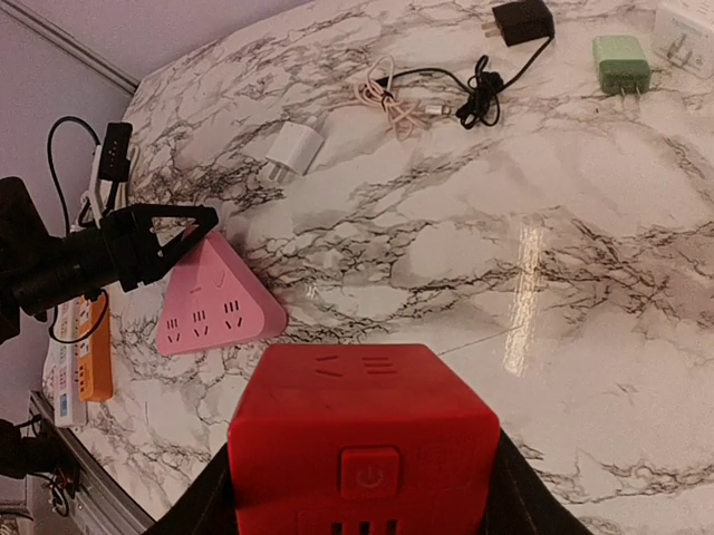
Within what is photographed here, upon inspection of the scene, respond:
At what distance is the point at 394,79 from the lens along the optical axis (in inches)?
13.44

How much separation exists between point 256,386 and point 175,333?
0.288m

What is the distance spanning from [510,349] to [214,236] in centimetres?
25.8

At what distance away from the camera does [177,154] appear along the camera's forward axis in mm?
501

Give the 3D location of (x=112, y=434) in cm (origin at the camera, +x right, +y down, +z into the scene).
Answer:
(-31.1, 22.4, 41.0)

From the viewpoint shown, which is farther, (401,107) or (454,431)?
(401,107)

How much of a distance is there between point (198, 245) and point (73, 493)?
488mm

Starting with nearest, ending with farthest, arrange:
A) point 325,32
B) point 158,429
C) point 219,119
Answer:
point 158,429 < point 325,32 < point 219,119

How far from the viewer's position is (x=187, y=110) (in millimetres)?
529

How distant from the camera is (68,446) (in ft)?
1.522

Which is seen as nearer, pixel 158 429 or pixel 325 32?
pixel 158 429

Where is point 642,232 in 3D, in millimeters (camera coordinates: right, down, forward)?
(195, -21, 203)

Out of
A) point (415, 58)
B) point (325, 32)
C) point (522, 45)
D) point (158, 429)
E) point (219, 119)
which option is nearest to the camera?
point (522, 45)

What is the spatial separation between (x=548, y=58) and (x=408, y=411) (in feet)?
1.069

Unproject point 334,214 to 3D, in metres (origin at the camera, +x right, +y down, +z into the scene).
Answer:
(-0.012, -0.043, 0.329)

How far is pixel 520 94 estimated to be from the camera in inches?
10.77

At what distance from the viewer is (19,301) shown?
0.253 meters

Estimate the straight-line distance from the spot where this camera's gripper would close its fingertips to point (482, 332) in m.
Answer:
0.172

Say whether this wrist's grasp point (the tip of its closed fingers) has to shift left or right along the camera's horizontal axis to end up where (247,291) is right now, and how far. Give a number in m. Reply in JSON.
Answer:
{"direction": "left", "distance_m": 0.080}

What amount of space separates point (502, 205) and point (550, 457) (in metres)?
0.174

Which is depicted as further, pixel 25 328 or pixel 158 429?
pixel 25 328

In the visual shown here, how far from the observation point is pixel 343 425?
71mm

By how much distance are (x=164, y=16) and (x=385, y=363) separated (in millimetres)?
725

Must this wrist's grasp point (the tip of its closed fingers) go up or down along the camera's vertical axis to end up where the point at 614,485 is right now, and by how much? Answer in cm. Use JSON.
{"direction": "down", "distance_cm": 8.3}

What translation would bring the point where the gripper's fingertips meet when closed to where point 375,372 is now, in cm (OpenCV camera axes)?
(0.6, -2.3, 0.6)

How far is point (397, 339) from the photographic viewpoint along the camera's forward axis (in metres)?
0.270

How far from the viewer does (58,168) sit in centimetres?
64.5
